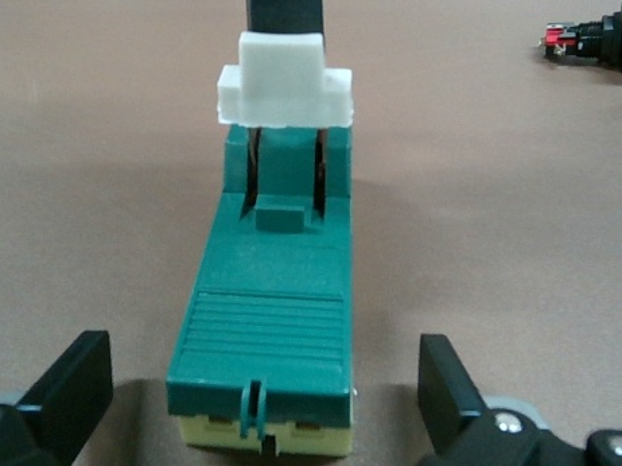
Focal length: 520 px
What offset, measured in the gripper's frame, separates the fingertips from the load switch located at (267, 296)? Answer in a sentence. The end effector reaches the load switch located at (267, 296) with its fingertips after moving 0.2 cm to the right, 3.1 cm up and 2.5 cm back.
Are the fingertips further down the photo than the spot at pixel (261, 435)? No.
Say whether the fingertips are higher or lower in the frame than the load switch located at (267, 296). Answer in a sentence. The fingertips are lower in the frame.
